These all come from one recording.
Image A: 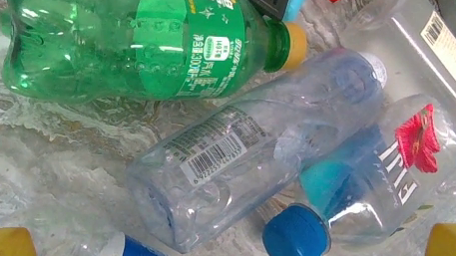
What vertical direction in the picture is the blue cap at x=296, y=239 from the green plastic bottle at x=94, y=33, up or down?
Down.
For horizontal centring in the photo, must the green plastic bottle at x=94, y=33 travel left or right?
Right.
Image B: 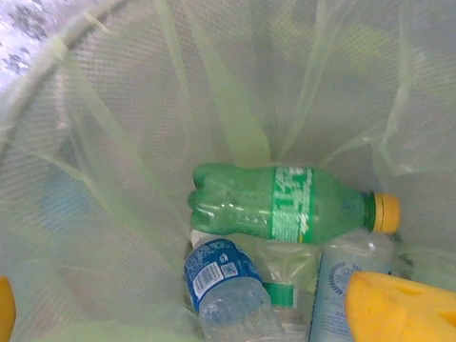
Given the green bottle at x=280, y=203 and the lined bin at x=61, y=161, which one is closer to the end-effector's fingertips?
The lined bin.
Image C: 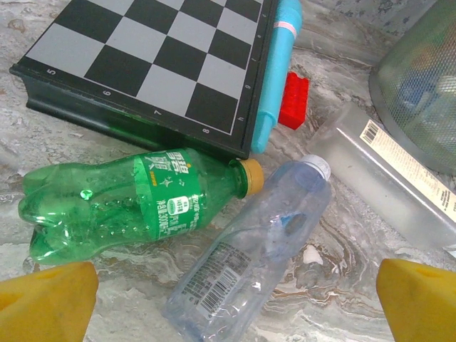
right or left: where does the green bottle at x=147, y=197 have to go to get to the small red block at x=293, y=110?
Right.
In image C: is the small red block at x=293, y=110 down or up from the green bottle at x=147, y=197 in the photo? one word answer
Up.
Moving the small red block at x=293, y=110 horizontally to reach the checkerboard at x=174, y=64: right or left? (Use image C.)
Left.
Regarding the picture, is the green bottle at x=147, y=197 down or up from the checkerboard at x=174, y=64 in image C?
Down.
